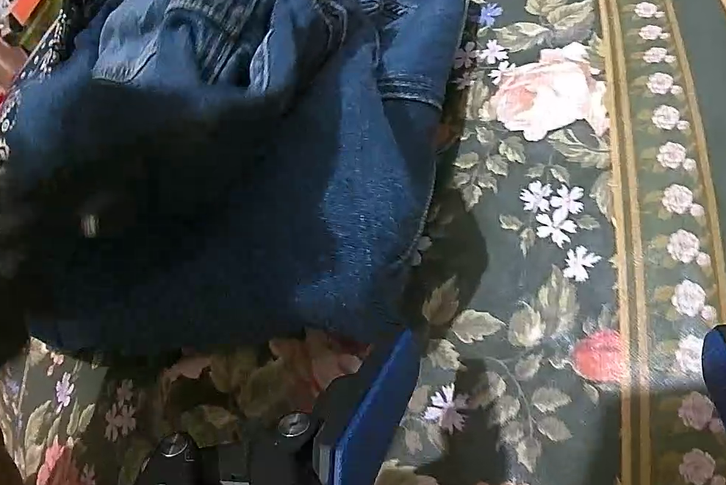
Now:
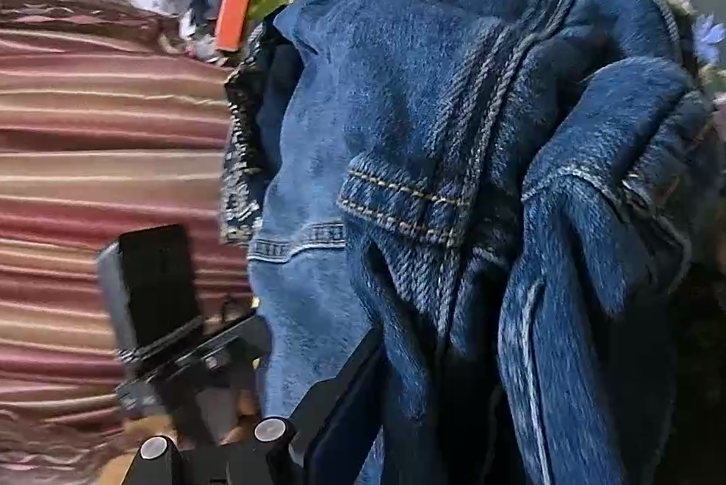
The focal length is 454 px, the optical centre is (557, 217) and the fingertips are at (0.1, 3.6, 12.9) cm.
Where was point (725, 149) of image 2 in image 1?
[491, 67]
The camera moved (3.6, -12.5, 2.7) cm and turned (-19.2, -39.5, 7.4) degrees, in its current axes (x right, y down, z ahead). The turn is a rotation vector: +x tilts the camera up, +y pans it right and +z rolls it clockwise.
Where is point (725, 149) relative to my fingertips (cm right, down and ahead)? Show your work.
In image 1: (491, 67)
Lens distortion: small
Corrected for the turn = (491, 67) rotated by (19.2, 39.5, -7.4) degrees = (816, -191)
Disparity in y = -191 - 149 = -340 px
Pixels from centre = -191 - 217 = -408 px
Depth = (focal length * move down - pixels from centre * move ahead) / disparity = (454 * (-12.5) - (-408) * 2.7) / (-340) = (-5675 - (-1101.6)) / (-340) = -4573.4 / (-340) = 13.5 cm
Right of the camera ~ 5.3 cm
Down from the camera ~ -2.2 cm
From the fingertips = (right, down, depth) - fingertips = (5.3, -2.2, 13.5) - (0.1, 3.6, 12.9) = (5.2, -5.8, 0.6) cm
Would closing now pinch that exact spot? no
